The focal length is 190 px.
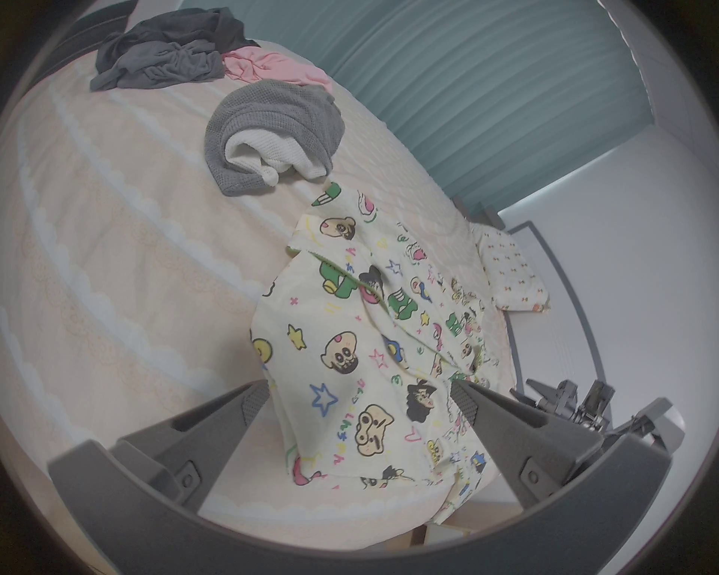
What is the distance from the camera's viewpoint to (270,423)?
0.112 m

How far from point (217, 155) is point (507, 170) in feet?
6.174

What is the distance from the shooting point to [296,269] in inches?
6.53

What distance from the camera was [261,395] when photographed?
0.277 feet

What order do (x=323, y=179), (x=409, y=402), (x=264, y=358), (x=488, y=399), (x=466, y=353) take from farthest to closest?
(x=466, y=353) > (x=323, y=179) > (x=409, y=402) > (x=264, y=358) > (x=488, y=399)

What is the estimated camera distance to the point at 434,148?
117.5 cm

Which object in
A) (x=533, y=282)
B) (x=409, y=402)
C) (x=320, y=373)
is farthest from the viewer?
(x=533, y=282)

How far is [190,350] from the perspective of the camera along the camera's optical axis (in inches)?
3.84

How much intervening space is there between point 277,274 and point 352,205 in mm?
112

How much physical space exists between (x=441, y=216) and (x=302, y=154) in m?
0.668

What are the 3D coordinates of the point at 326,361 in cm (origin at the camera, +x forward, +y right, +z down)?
(16.0, -2.8, 6.3)

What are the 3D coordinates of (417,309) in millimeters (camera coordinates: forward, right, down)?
(280, 87, 32)

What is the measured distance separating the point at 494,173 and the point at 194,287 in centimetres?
189.1

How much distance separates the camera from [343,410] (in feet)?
0.490

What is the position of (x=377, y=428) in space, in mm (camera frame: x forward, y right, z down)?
(164, 18, 138)

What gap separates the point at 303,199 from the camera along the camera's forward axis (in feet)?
0.736

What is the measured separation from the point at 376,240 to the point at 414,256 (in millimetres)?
96

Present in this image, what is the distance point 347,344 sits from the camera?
188mm

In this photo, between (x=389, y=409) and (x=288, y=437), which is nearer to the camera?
(x=288, y=437)

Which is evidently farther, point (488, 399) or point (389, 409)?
point (389, 409)

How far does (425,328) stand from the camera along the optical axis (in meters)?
0.288

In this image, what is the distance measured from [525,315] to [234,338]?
4.435ft

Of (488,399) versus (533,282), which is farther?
(533,282)
